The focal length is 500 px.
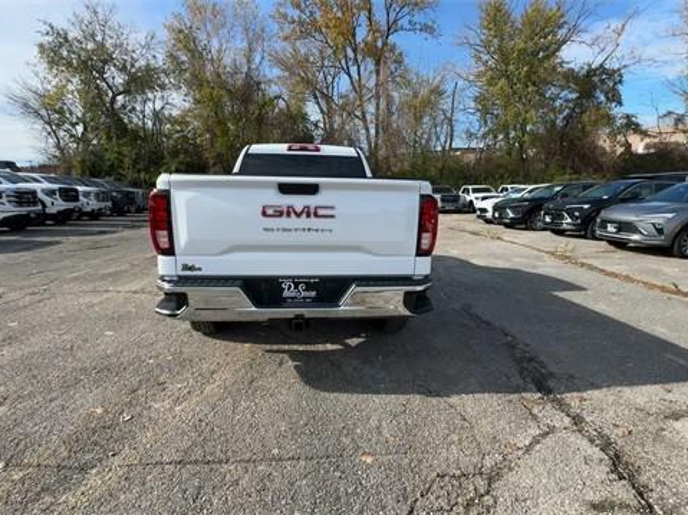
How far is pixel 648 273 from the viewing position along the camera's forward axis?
8.36 m

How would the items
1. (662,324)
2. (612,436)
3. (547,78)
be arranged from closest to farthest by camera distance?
(612,436) → (662,324) → (547,78)

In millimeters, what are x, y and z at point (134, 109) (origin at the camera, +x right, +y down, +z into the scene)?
(-14898, -10501, 34959)

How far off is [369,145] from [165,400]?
113 feet

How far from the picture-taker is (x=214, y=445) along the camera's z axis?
2.96 m

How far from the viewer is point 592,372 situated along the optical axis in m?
4.11

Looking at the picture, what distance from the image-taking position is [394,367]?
13.6 feet

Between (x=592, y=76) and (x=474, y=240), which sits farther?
(x=592, y=76)

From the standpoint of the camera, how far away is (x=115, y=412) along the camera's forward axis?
3341mm

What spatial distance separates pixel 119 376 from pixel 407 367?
91.4 inches

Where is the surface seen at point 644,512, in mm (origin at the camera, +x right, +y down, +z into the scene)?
(1442, 1229, 2400)

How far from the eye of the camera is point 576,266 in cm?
926

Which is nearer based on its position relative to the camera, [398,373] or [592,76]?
[398,373]

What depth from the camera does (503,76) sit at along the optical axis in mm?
33554

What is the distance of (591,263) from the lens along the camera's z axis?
954 centimetres

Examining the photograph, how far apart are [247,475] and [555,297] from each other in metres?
5.28

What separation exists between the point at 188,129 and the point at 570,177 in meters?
26.8

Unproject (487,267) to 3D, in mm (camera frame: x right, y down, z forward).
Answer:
(2588, 181, 8973)

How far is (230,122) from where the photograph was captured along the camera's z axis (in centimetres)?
3465

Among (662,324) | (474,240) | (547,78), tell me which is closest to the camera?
(662,324)

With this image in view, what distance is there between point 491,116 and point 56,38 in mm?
29959

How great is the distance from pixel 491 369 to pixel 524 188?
20.3 meters

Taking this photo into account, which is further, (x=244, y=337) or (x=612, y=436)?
(x=244, y=337)
